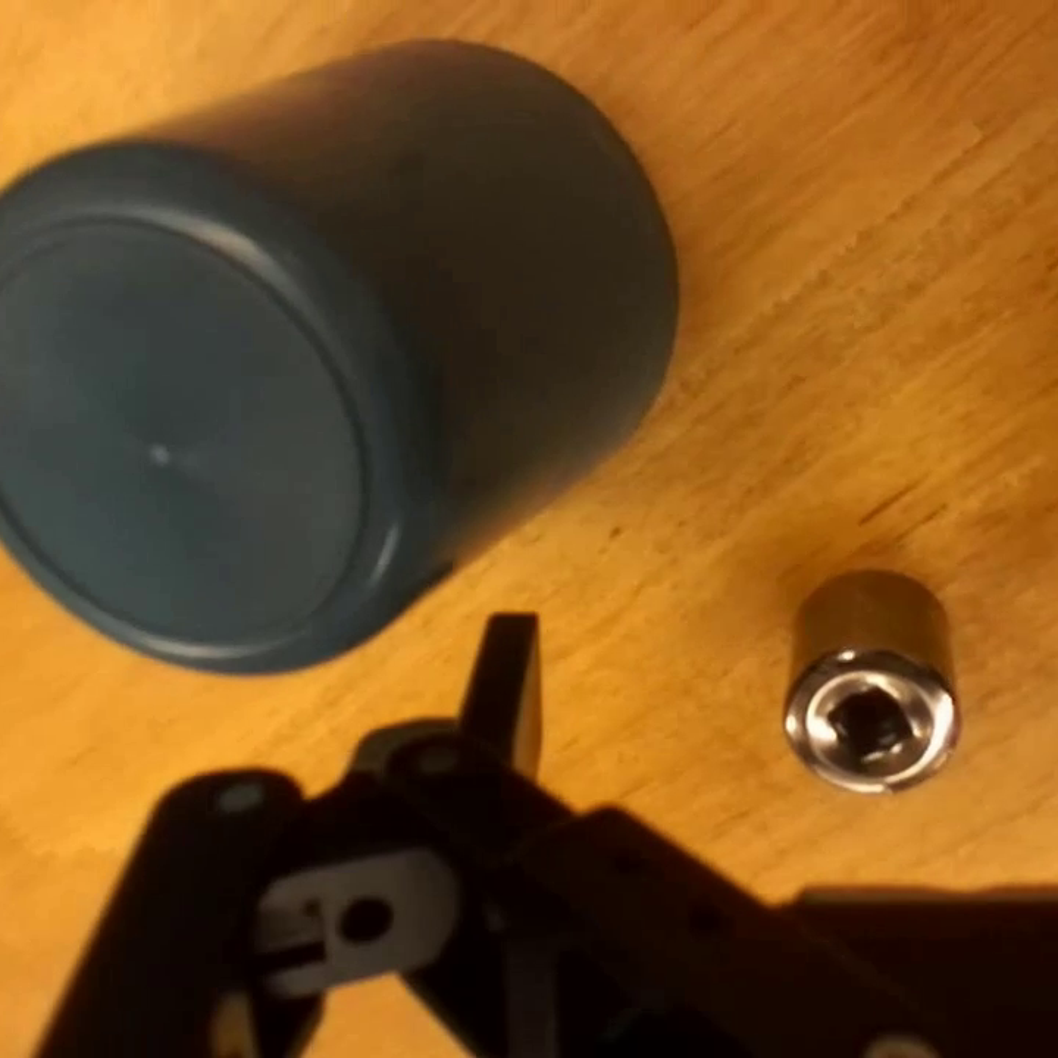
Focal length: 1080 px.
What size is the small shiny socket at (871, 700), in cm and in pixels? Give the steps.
Physical size ≈ 3.7 cm
Endpoints: (871, 572), (871, 792)
Apparent size = 792 - 572 = 220 px
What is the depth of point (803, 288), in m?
0.17
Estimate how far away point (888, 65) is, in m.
0.16
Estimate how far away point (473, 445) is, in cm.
11.4
